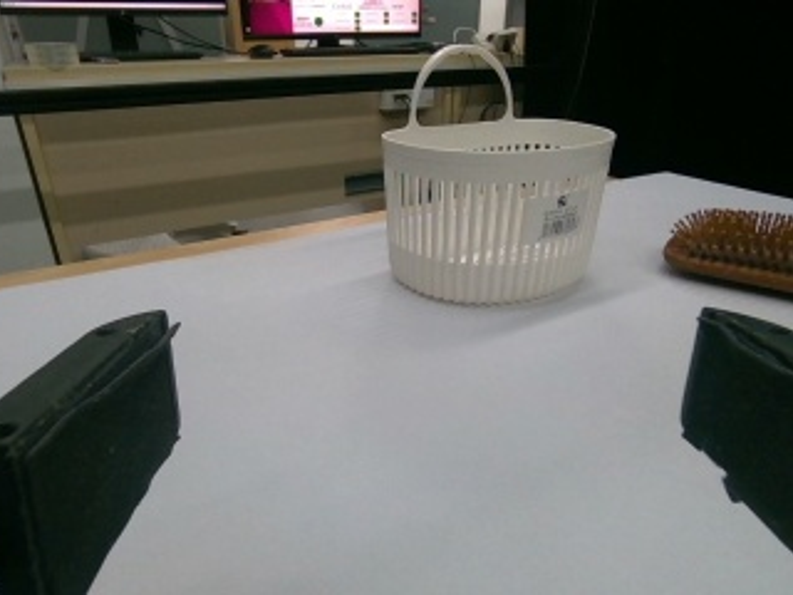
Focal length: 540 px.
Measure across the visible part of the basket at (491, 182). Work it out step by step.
Real size ≈ 14.5 cm
Edge pixels: (385, 157), (601, 202)
Size in the image = √((601 - 385)² + (202 - 157)²) = 221 px
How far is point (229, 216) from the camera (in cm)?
152.5
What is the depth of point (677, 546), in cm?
18.4
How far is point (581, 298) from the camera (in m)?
0.365
